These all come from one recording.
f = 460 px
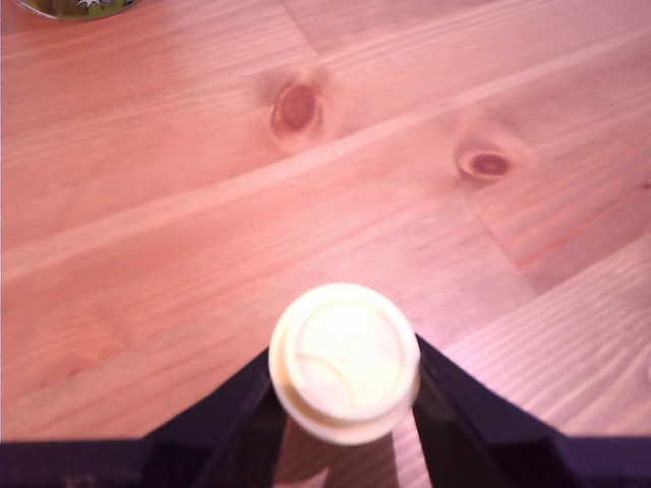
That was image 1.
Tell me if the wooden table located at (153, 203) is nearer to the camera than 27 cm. Yes
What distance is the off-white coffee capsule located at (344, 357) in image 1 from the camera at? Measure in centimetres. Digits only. 10.4
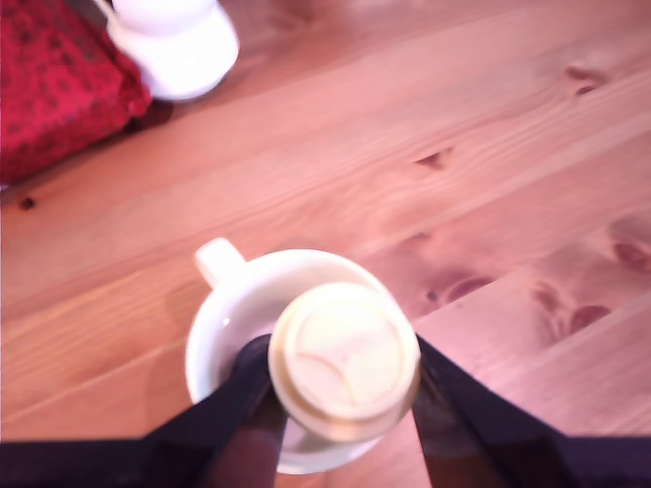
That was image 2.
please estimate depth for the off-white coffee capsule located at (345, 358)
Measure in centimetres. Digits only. 10.4
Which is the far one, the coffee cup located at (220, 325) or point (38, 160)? point (38, 160)
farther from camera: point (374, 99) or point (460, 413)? point (374, 99)
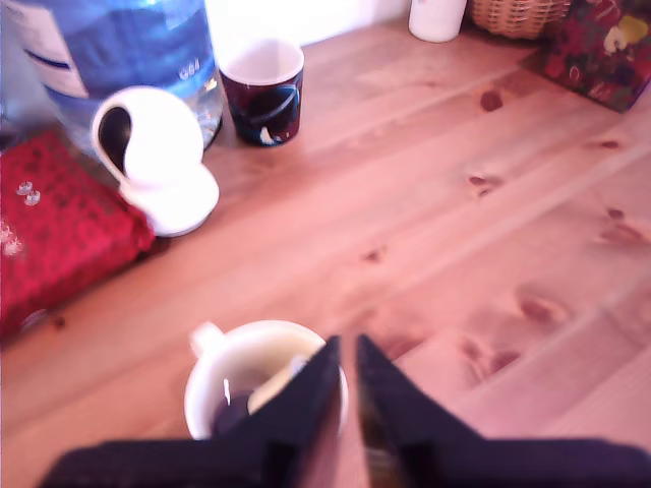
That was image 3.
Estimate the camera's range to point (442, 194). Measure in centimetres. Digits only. 45.0
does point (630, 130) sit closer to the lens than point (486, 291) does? No
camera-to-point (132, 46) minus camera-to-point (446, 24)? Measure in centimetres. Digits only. -26.3
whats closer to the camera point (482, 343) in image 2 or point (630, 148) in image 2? point (482, 343) in image 2
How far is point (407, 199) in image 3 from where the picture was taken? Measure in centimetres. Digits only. 44.5
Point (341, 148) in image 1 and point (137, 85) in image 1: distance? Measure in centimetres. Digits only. 8.9
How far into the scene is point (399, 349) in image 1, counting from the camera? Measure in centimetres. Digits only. 10.6
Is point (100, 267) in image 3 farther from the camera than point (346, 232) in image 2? Yes
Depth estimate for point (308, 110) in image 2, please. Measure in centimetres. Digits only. 32.0
